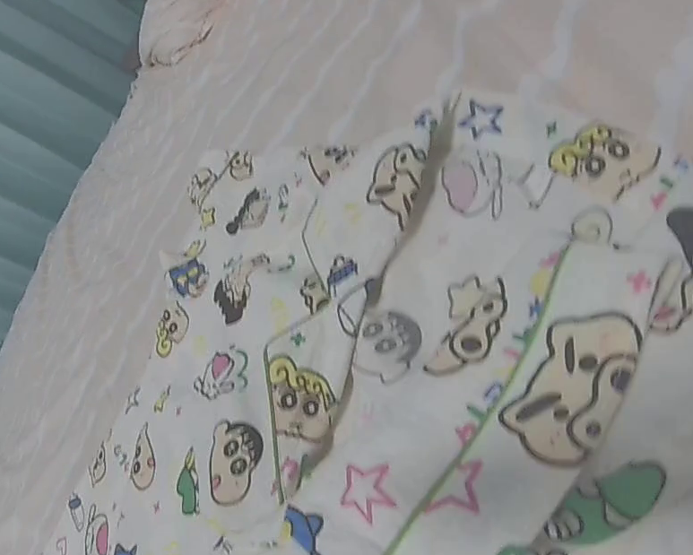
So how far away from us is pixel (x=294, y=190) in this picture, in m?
approximately 0.330 meters
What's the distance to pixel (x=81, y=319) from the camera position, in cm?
approximately 61.2 centimeters
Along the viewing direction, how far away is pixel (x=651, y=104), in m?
approximately 0.196 meters
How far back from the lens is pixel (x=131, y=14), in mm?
approximately 1436 millimeters
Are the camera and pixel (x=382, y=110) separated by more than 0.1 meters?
yes
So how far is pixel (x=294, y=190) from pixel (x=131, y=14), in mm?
approximately 1567 millimeters
